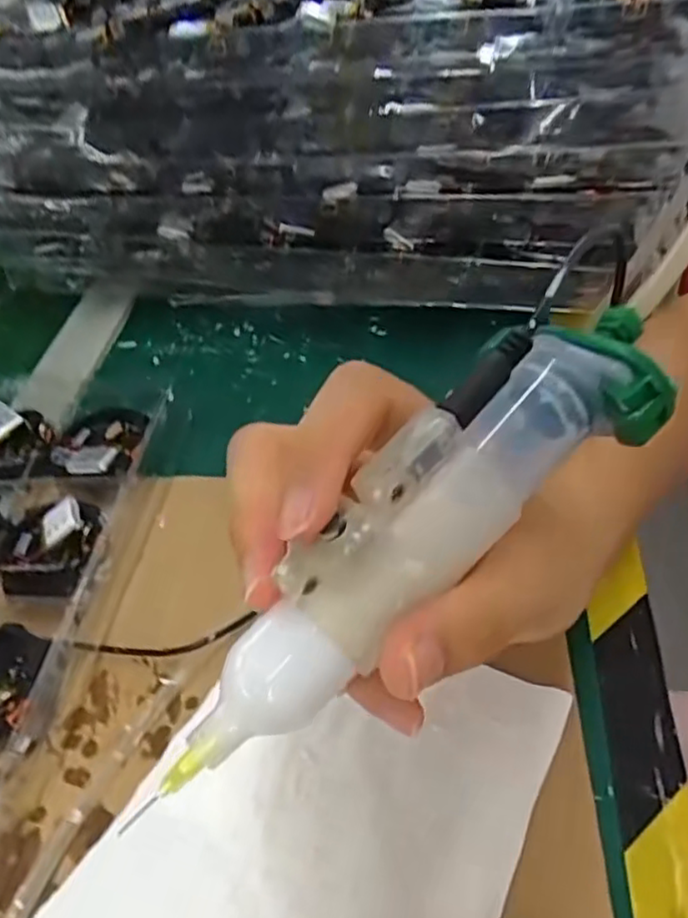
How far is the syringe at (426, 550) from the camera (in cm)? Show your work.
Edges: (122, 827), (665, 373)
Real size ~ 15.9 cm
Size in the image = sqrt((665 - 122)**2 + (827 - 373)**2) = 708 px
Focal length ~ 670 px
Depth = focal length * real size / size in the image = 670 * 15.9 / 708 = 15.0 cm
